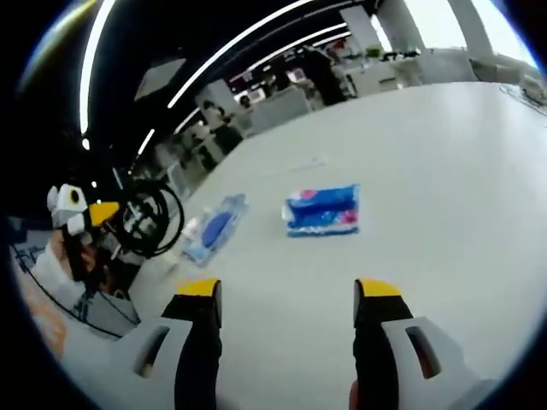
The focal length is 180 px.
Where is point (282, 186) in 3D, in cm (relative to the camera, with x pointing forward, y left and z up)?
(46.8, 0.3, 3.5)

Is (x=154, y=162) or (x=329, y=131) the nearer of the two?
(x=329, y=131)

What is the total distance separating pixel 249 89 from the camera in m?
3.17

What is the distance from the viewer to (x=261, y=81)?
3.15 metres

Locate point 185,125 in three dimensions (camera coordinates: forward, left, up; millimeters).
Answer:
(4092, 2646, 2028)

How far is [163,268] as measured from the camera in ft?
1.52

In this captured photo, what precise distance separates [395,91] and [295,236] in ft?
2.84

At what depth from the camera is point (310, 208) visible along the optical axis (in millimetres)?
315

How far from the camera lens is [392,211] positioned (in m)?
0.24

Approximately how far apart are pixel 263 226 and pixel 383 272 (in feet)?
0.84

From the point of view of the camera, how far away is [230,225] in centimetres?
43.3

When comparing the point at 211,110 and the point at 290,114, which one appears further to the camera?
the point at 211,110

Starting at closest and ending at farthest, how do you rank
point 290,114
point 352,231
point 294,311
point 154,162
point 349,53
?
point 294,311
point 352,231
point 290,114
point 349,53
point 154,162

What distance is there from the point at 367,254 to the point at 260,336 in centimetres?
18.6

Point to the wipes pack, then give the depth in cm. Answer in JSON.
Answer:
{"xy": [213, 229], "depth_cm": 45.5}

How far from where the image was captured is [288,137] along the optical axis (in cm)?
77.7

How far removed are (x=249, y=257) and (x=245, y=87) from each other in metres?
3.78

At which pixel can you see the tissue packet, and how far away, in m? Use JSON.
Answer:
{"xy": [323, 210], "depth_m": 0.305}

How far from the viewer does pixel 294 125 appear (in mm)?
878
